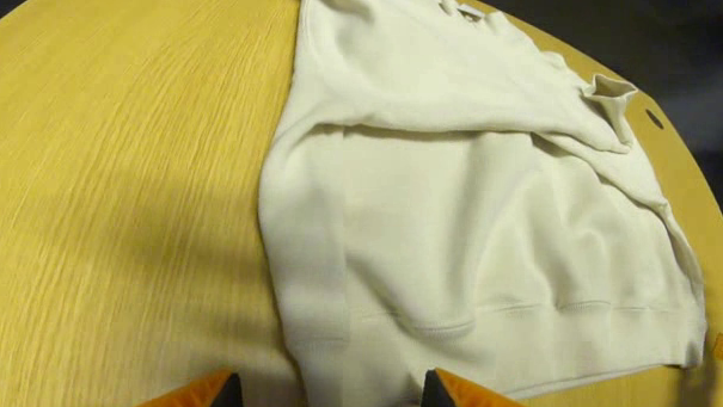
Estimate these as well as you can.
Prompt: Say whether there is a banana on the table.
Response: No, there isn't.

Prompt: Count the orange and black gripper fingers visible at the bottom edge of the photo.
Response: There are two gripper fingers visible.

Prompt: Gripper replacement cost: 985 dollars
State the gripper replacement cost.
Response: 985 dollars

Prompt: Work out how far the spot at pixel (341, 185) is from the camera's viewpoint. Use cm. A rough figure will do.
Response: 20 centimeters.

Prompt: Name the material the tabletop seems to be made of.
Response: Wood or wood veneer.

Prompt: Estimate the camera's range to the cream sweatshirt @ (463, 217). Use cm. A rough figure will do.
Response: 20 centimeters.

